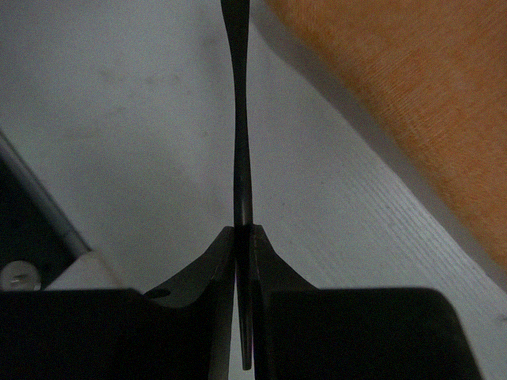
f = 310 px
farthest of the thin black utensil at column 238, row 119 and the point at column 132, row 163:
The point at column 132, row 163.
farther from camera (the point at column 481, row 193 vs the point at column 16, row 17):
The point at column 16, row 17.
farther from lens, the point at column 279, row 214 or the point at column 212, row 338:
The point at column 279, row 214.
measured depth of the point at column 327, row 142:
20.0 centimetres.
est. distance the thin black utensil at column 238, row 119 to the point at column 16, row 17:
21.4 centimetres.
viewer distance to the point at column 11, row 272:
21.9 centimetres.
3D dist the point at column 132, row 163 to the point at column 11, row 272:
11.7 centimetres.
